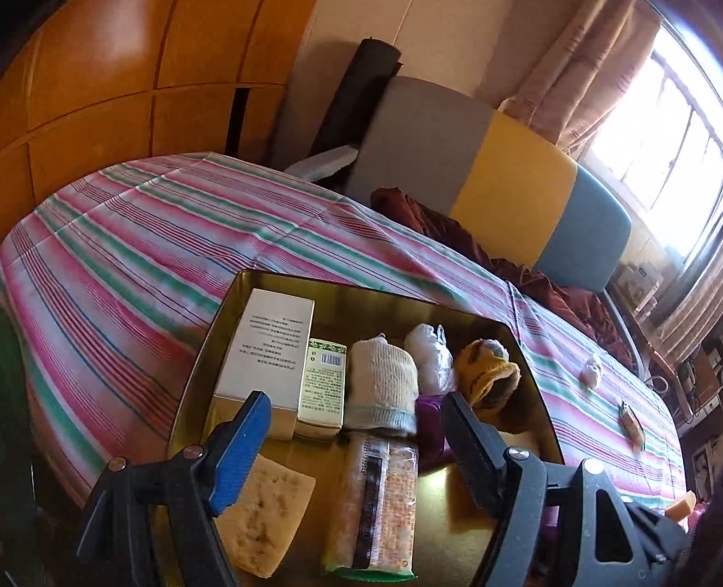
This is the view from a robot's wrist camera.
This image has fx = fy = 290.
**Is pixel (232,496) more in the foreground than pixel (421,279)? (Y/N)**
Y.

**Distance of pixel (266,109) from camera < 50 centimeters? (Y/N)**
N.

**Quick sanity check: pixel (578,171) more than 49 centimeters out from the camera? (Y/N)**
Y.

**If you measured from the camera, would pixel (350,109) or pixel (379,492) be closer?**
Pixel (379,492).

